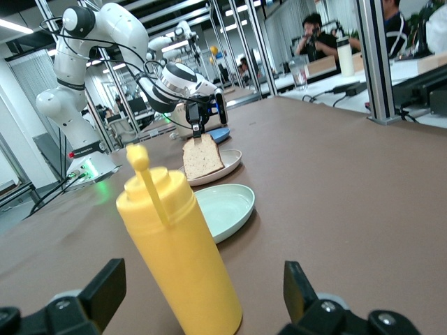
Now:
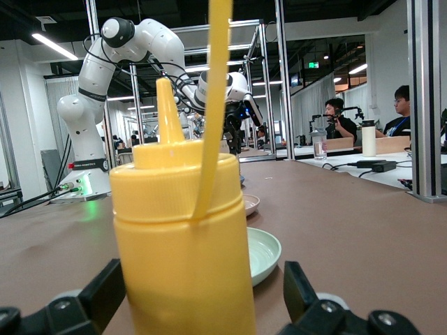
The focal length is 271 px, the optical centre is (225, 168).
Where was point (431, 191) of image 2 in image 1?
[386, 113]
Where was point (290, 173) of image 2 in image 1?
[272, 113]
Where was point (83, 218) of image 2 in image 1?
[99, 200]
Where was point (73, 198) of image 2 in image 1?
[83, 183]
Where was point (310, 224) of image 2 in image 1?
[284, 167]
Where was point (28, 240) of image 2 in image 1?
[62, 230]
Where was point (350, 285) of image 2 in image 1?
[305, 215]
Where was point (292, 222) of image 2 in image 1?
[269, 169]
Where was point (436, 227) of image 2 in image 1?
[381, 150]
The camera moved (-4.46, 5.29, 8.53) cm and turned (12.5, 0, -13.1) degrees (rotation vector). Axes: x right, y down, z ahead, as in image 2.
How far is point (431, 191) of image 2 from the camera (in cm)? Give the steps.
Same point in image 1: (386, 113)
Lens distortion: small
Without the rotation = (386, 113) rotated by (-12.5, 0, 13.1) degrees = (387, 210)
Parallax in x = 387 − 431 = -44 px
Pixels from centre = 387 − 225 = 162 px
Depth = (focal length × move right − pixels from centre × move ahead) ÷ parallax = (271 × (-4.46) − 162 × 8.53) ÷ (-44) = (-1208.66 − 1381.86) ÷ (-44) = -2590.52 ÷ (-44) = 58.9 cm
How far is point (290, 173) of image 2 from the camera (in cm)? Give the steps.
Same point in image 1: (272, 113)
Lens distortion: small
Without the rotation = (272, 113) rotated by (-12.5, 0, 13.1) degrees = (276, 184)
Parallax in x = 276 − 290 = -14 px
Pixels from centre = 276 − 225 = 51 px
Depth = (focal length × move right − pixels from centre × move ahead) ÷ parallax = (271 × (-4.46) − 51 × 8.53) ÷ (-14) = (-1208.66 − 435.03) ÷ (-14) = -1643.69 ÷ (-14) = 117.4 cm
